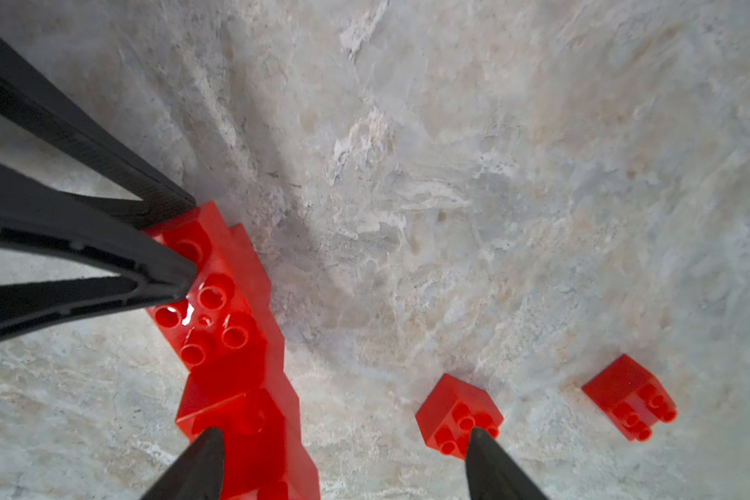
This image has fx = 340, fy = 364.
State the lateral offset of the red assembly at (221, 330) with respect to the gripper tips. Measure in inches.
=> left: 2in
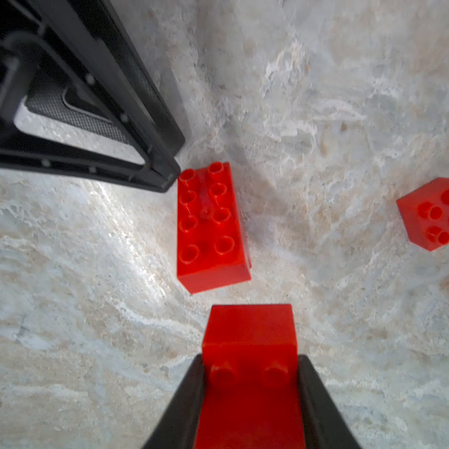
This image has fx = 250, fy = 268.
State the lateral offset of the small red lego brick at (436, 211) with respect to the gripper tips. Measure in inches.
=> right: 4in
